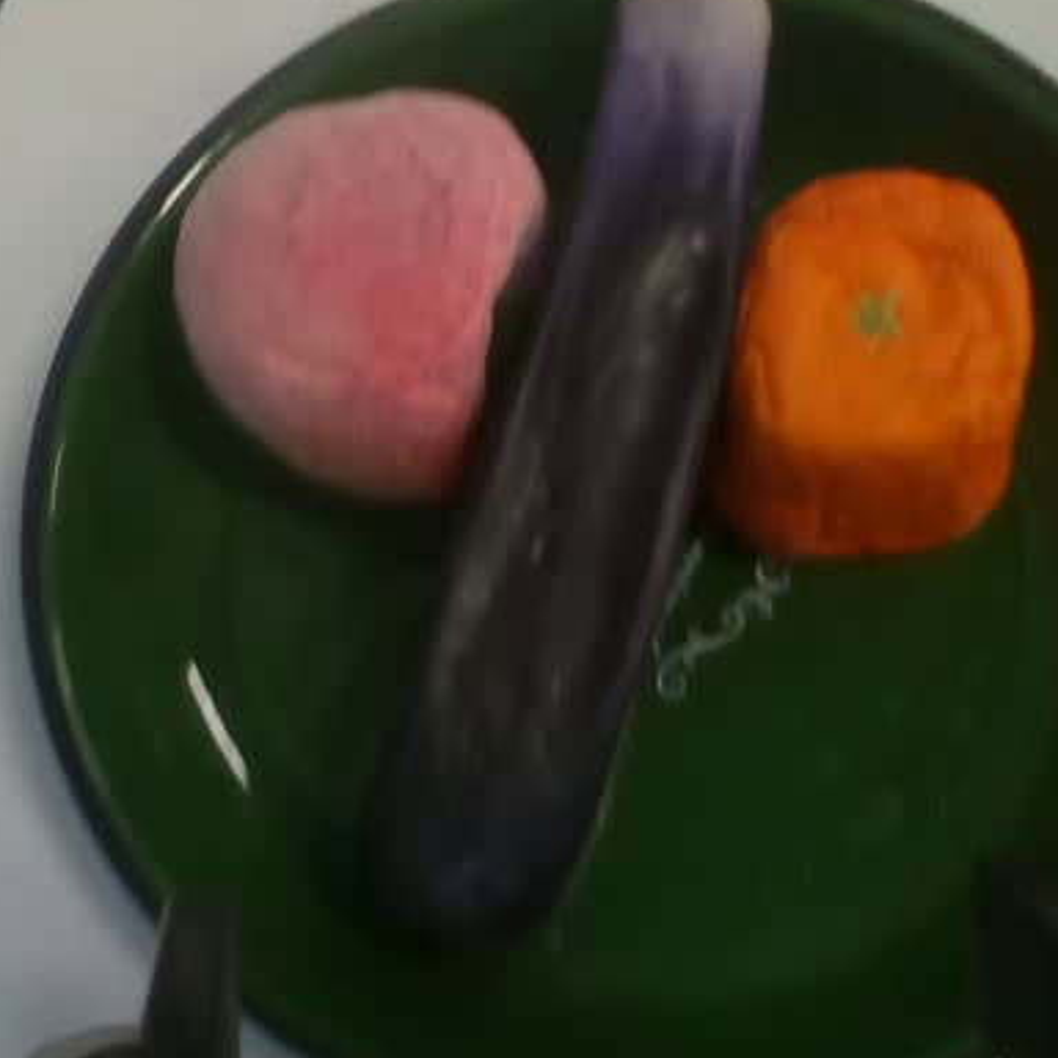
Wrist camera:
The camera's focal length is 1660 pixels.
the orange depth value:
28.3cm
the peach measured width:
6.2cm
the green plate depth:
33.1cm
